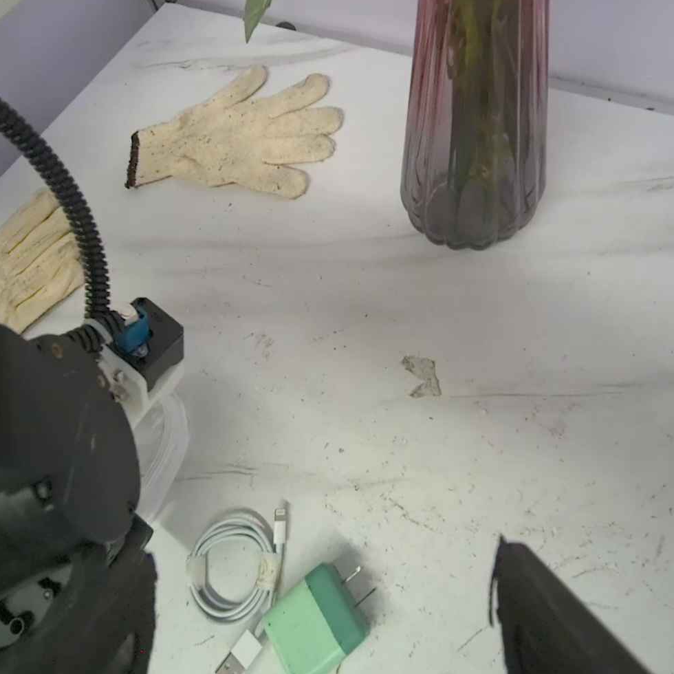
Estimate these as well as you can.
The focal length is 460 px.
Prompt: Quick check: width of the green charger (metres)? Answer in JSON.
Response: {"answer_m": 0.049}

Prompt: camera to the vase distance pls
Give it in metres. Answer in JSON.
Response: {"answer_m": 0.274}

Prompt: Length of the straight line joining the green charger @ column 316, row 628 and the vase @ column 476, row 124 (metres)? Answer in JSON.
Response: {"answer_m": 0.280}

